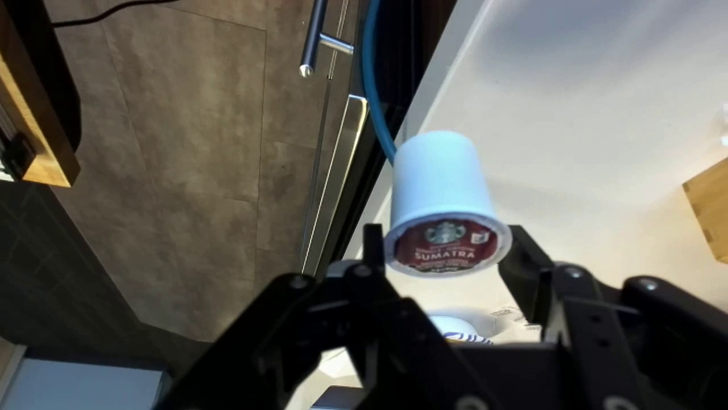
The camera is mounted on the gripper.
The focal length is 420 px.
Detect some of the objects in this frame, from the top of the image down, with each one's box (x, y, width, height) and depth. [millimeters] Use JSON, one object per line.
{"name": "blue hose", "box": [361, 0, 35, 165], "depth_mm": 292}
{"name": "wooden block", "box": [0, 2, 80, 185], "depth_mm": 374}
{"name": "white paper cup", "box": [384, 131, 128, 147], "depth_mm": 147}

